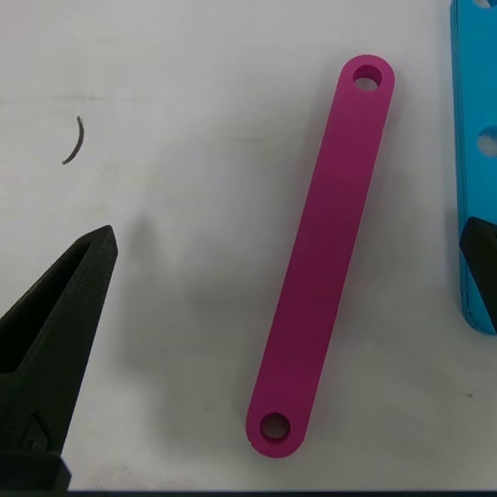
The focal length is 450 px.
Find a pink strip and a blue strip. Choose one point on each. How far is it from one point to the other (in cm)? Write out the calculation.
Pink strip: pixel (286, 385), depth: about 13.0 cm
Blue strip: pixel (491, 192), depth: about 13.6 cm
Offset across the image: about 8.5 cm
Depth offset = 13.6 - 13.0 = 0.6 cm
Total distance = sqrt(offset across the image^2 + depth offset^2) = sqrt(8.5^2 + 0.6^2) = 8.5 cm
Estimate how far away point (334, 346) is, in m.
0.139
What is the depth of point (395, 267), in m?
0.141
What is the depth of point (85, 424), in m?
0.140
